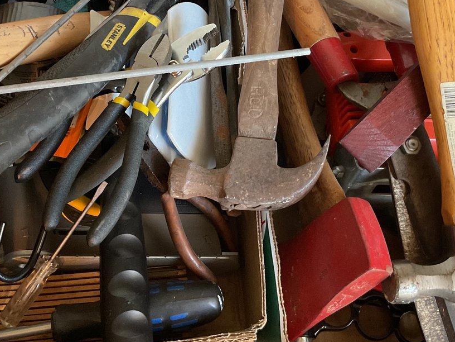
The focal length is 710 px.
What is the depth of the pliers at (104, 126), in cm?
56.2
